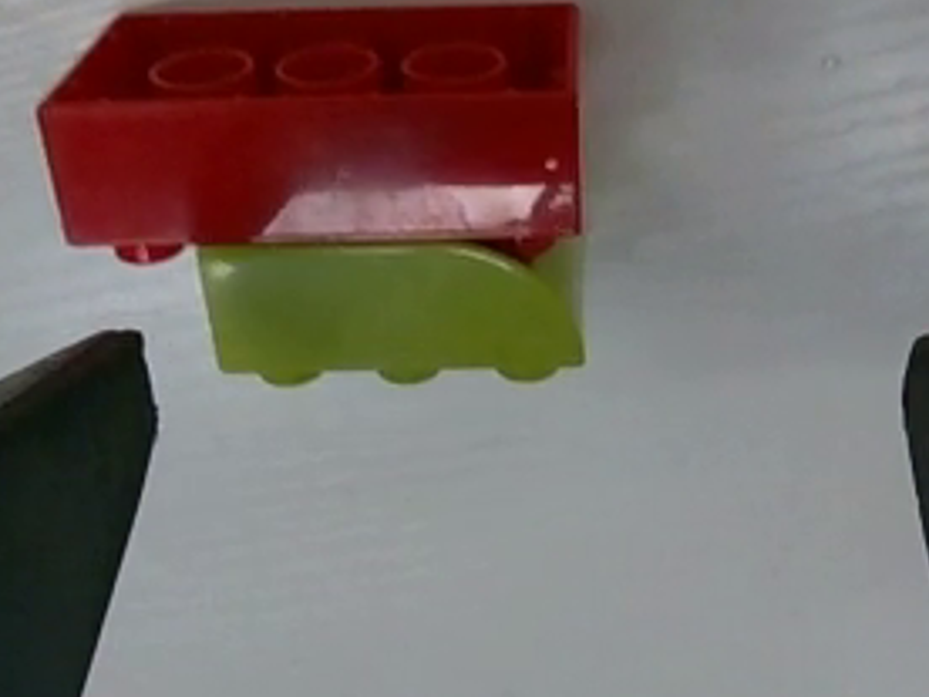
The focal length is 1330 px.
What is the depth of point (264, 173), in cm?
15.7
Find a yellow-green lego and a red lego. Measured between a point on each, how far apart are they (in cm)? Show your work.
Yellow-green lego: at (405, 311), depth ≈ 16.6 cm
Red lego: at (324, 122), depth ≈ 15.4 cm
Gap in the image plane ≈ 2.4 cm
Depth gap = 16.6 − 15.4 = 1.2 cm
Total distance = √(gap in the image plane² + depth gap²) = √(2.4² + 1.2²) = 2.7 cm
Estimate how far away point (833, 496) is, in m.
0.22
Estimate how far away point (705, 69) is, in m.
0.18
